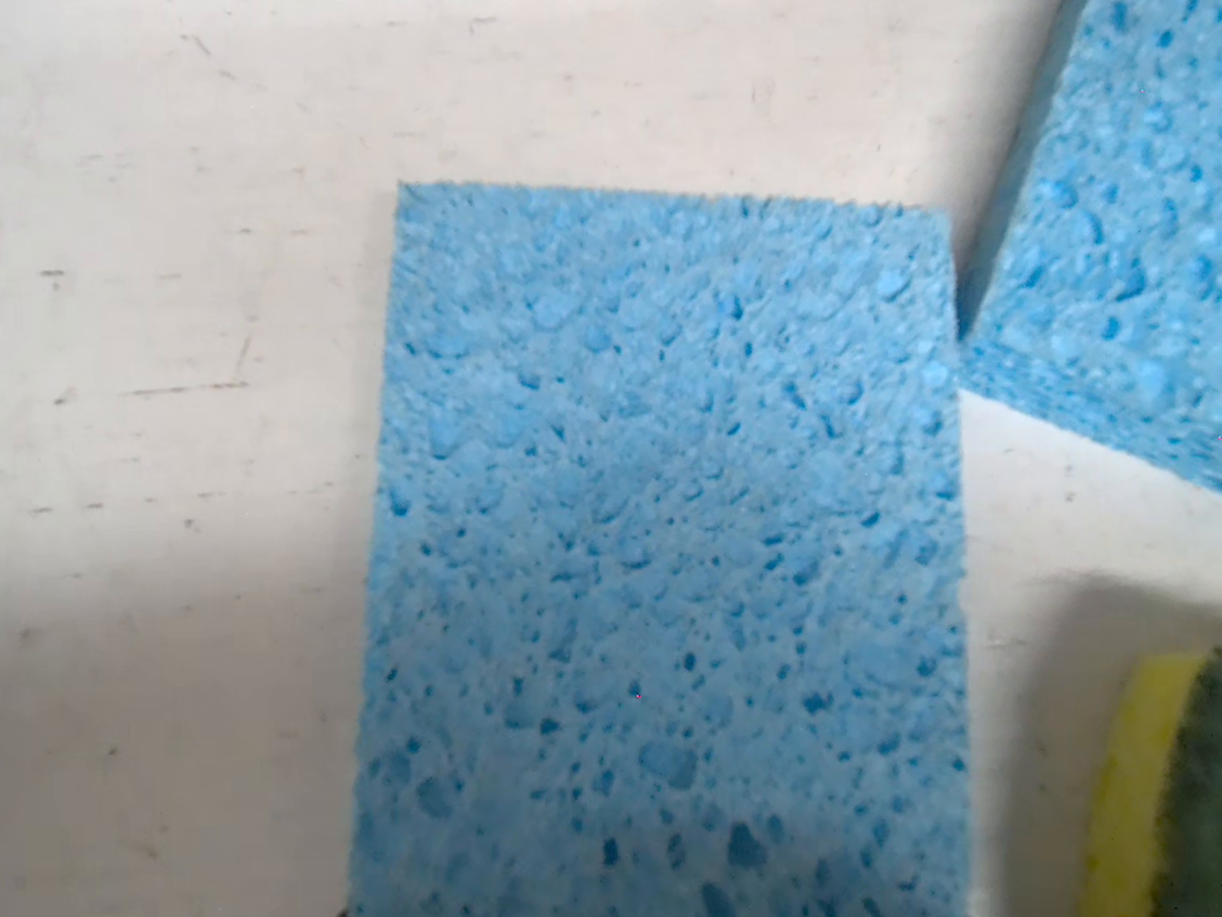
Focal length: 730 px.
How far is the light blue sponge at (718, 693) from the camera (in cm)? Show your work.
True size ≈ 6.7 cm
Opposite edges: (365, 685), (963, 699)
Apparent size = √((963 − 365)² + (699 − 685)²) = 598 px
Distance from the camera = focal length × true size ÷ apparent size = 730 × 6.7 ÷ 598 = 8.2 cm
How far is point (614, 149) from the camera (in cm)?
10.7
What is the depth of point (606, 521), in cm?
8.6
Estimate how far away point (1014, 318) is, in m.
0.09
